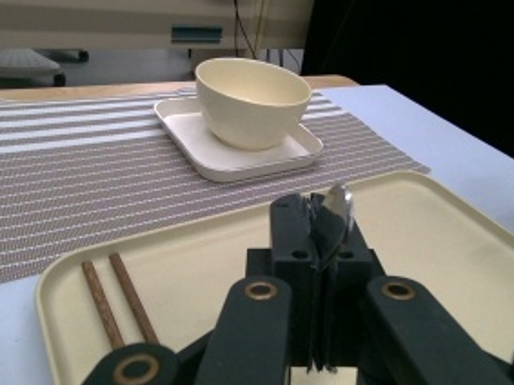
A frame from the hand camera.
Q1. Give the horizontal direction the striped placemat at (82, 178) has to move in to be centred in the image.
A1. right

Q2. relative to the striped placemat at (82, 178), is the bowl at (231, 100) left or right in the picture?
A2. right

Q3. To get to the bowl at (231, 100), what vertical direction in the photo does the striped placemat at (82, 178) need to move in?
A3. up

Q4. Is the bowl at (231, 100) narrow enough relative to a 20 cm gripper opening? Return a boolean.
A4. true

